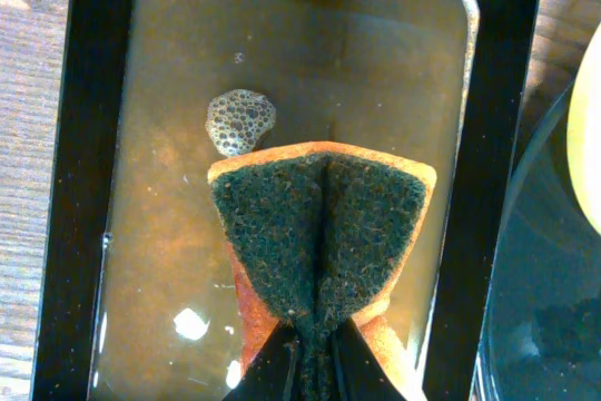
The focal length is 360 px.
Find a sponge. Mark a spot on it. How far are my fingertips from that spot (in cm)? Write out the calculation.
Where the fingertips would meet: at (311, 329), depth ≈ 9.5 cm
Sponge: at (323, 202), depth ≈ 8.6 cm
Forward = object depth − fingertip depth = 8.6 − 9.5 = -0.9 cm
Right of the fingertips ≈ 0.3 cm
Down from the fingertips ≈ -3.3 cm
Total distance = √(forward² + right² + down²) = √((-0.9)² + 0.3² + (-3.3)²) = 3.4 cm
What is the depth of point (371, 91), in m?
0.189
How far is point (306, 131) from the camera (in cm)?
18.5
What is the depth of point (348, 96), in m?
0.187
